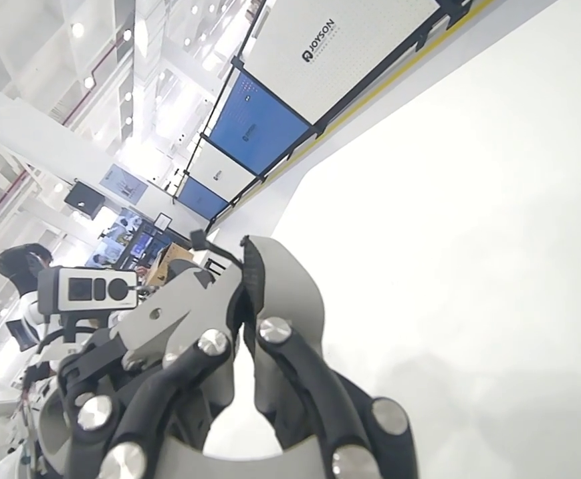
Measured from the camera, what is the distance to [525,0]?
5.104 feet

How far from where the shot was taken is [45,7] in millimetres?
4042

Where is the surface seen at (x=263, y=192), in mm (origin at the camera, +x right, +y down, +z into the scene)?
(-310, -552, 3615)

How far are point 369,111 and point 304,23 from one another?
0.81 meters

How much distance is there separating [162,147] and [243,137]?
324.3cm

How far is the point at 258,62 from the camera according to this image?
2.72 metres

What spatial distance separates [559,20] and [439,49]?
6.477 feet

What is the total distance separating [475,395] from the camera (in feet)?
0.59

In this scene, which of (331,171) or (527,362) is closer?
(527,362)

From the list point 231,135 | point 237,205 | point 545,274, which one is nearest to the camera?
point 545,274

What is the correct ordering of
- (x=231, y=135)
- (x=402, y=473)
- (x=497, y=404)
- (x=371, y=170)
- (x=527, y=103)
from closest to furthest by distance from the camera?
(x=402, y=473) → (x=497, y=404) → (x=527, y=103) → (x=371, y=170) → (x=231, y=135)

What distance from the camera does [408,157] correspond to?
39.2 cm

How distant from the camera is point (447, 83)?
41.7cm

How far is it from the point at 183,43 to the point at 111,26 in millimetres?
1253

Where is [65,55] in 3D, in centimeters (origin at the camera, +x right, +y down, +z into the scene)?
(-355.1, -292.3, 454.7)

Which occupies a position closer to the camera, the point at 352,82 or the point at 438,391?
the point at 438,391

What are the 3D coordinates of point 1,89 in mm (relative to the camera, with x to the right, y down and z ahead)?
(-4073, -2135, 3894)

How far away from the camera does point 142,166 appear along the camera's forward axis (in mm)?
5793

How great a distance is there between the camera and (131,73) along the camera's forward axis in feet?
18.53

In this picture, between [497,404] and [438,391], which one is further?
[438,391]

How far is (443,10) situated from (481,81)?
7.242ft

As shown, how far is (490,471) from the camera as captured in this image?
153 millimetres

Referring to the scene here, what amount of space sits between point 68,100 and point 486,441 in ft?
21.93
